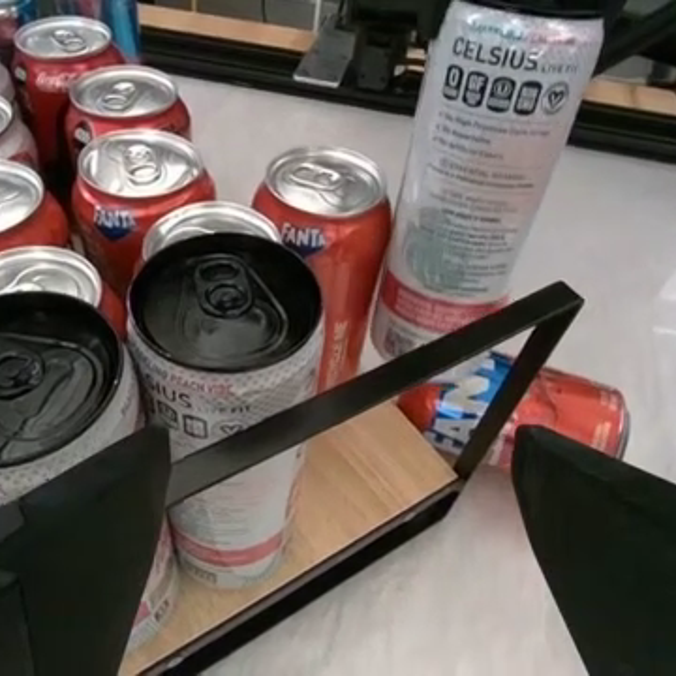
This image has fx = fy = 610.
<question>Relative to the gripper's current aim, how far over and up or down is the red cola can seen at (143, 171)?</question>
<answer>Left 0.069 meters, up 0.036 meters.</answer>
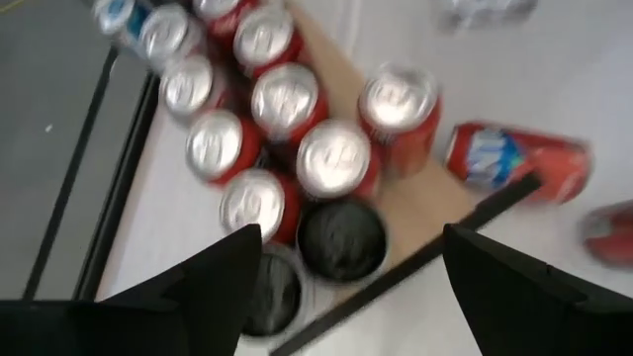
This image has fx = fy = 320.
<question>Relative to the gripper's current aim, how far over and up or down is the red Coca-Cola can seen at (399, 99)?</question>
<answer>Right 0.047 meters, up 0.032 meters.</answer>
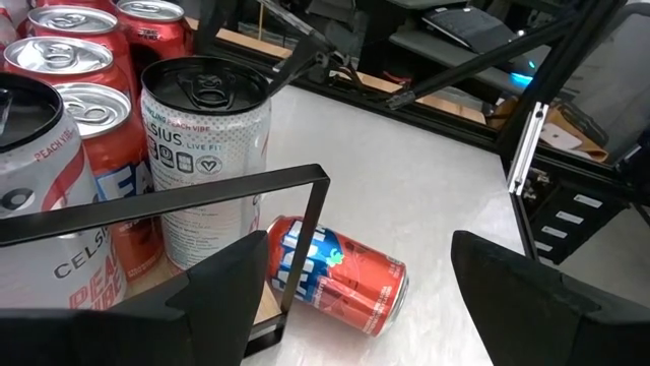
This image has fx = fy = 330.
<question>Relative to the gripper's current aim, how far over and up or down is the zero-sugar can seen at (206, 102)?</question>
<answer>Left 0.061 meters, up 0.042 meters.</answer>
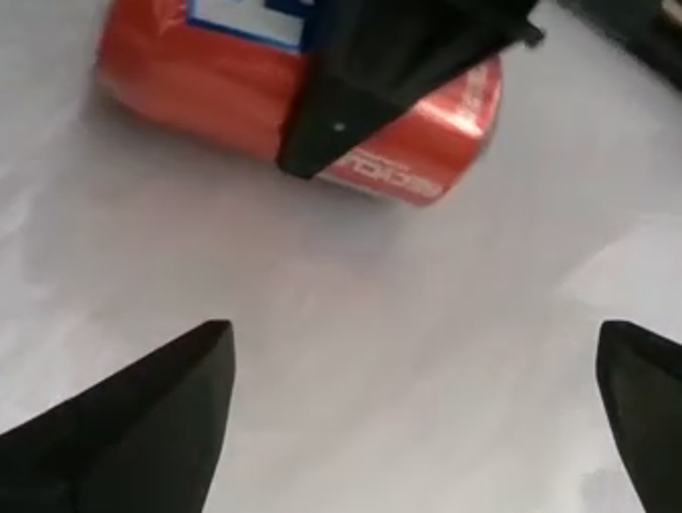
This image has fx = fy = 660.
<question>Relative to the gripper's current aim, how far over and up or down is the can seen at (214, 15)?</question>
<answer>Left 0.045 meters, up 0.051 meters.</answer>
